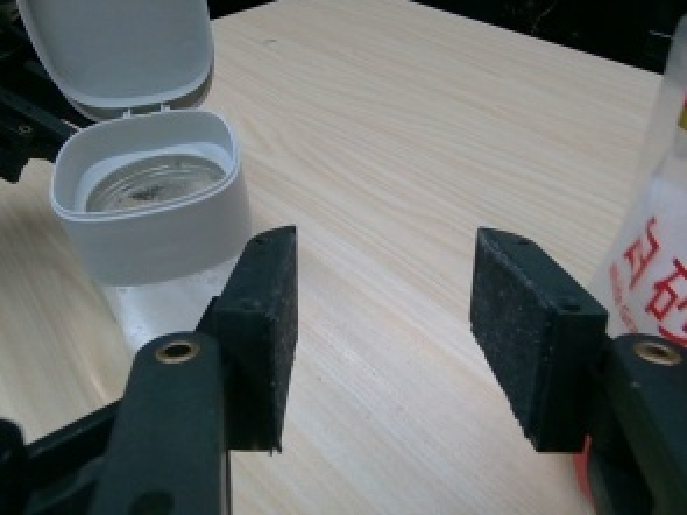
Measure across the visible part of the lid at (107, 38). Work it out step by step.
Actual size ≈ 7.6 cm
Edges: (31, 38), (210, 38)
Size in the image = 210 − 31 = 179 px
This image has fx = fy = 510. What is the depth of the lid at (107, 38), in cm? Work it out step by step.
Depth = focal length × actual size ÷ size in the image = 510 × 7.6 ÷ 179 = 21.7 cm
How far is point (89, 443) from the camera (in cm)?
6.4
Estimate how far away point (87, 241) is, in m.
0.19
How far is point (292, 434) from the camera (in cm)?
22.7
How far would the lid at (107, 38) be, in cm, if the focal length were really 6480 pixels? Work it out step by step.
Depth = focal length × actual size ÷ size in the image = 6480 × 7.6 ÷ 179 = 275.1 cm
